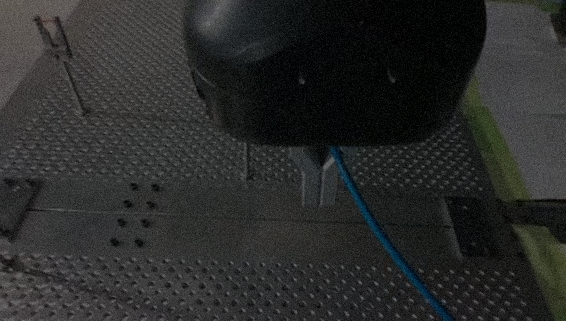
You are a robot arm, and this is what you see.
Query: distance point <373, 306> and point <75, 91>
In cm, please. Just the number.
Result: 54.4
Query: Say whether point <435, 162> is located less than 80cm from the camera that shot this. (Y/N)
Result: Y
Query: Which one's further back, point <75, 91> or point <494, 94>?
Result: point <494, 94>
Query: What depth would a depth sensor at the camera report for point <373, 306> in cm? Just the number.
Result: 47.7
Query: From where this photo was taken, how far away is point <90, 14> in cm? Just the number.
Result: 87.5
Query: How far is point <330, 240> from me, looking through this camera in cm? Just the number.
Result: 53.8
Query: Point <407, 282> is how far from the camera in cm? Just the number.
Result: 50.3
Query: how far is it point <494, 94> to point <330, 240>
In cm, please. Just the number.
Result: 48.1
